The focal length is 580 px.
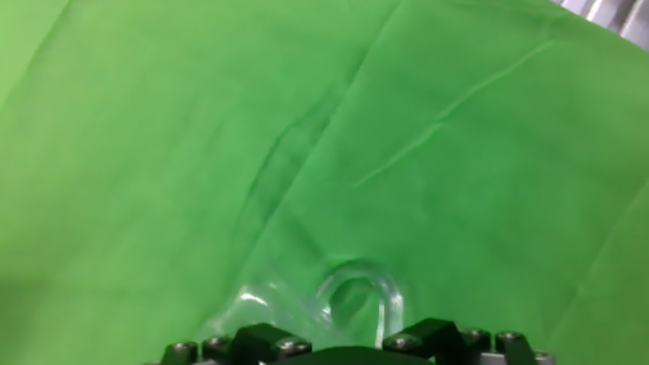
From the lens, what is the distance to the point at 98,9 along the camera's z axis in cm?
36.5

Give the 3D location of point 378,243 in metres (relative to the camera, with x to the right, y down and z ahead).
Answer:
(0.032, 0.037, 0.348)

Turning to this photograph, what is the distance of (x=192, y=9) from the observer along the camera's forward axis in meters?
0.360

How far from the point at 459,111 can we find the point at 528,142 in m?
0.045

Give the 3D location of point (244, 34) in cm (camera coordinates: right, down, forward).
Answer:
(-4.9, -9.1, 35.7)

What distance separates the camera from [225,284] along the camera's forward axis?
354 mm

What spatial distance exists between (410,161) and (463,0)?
0.103 meters

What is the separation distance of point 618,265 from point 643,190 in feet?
0.151

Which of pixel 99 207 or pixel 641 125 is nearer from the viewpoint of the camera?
pixel 641 125

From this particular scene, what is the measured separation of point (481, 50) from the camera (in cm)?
34.4

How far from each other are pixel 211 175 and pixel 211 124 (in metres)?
0.031

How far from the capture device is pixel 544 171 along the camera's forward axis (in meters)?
0.339

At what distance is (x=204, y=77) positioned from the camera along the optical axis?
35.9cm

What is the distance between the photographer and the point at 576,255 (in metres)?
0.337

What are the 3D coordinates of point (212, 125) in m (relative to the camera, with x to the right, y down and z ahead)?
(-0.068, -0.035, 0.358)

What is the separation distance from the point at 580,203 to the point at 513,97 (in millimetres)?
74

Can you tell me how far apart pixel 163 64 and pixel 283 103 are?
77 mm

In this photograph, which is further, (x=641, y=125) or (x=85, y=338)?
(x=85, y=338)

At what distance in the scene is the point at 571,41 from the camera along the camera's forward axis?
0.339 metres

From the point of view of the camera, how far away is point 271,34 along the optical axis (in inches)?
14.01
